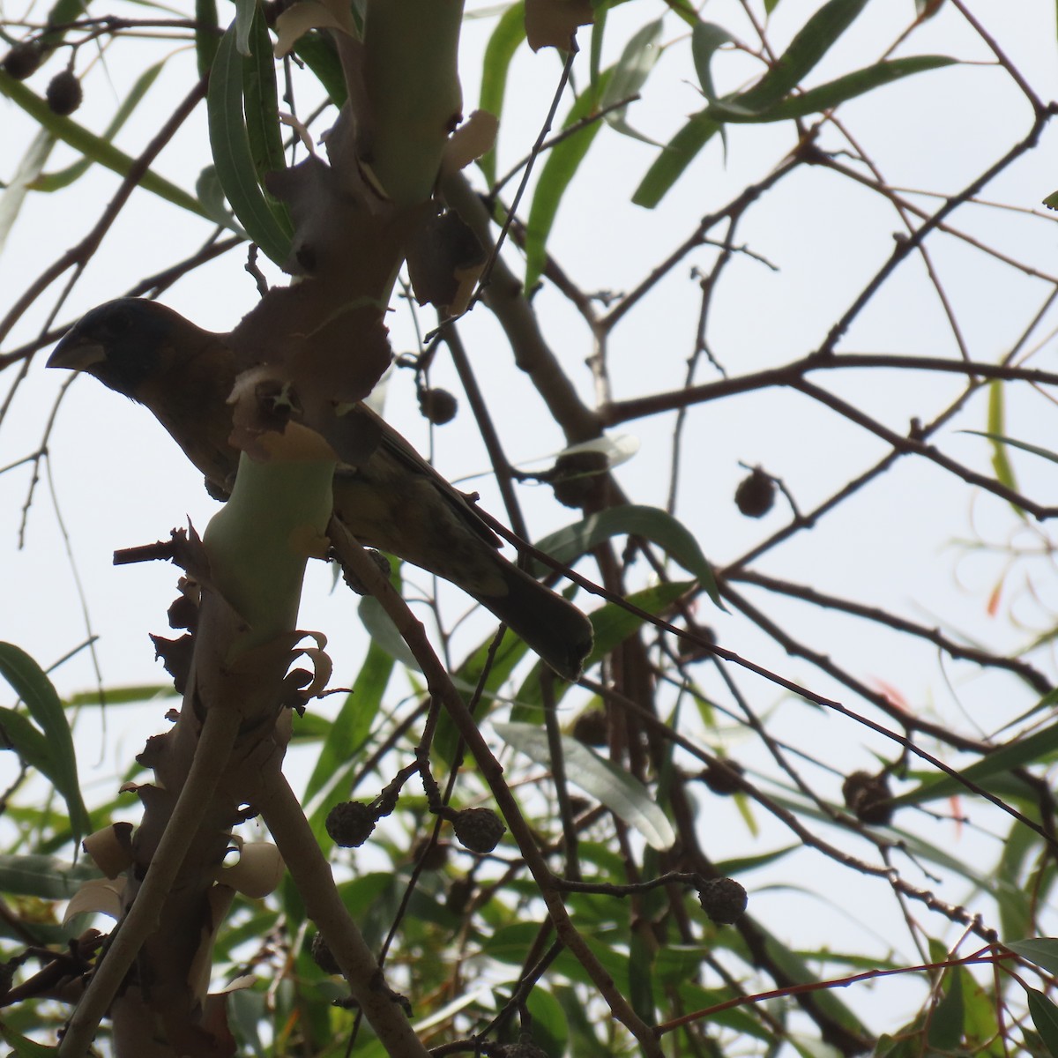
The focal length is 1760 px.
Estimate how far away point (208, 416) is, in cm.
48.9
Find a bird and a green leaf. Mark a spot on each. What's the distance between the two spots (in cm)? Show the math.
Bird: at (361, 488), depth ≈ 46.9 cm
Green leaf: at (830, 91), depth ≈ 42.8 cm
Gap in the image plane ≈ 15.2 cm
Depth gap = 46.9 − 42.8 = 4.1 cm
Straight-line distance = √(gap in the image plane² + depth gap²) = √(15.2² + 4.1²) = 15.7 cm
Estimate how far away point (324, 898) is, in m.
0.304
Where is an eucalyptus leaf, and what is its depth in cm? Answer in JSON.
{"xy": [597, 779], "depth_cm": 42.5}
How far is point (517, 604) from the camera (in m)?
0.436
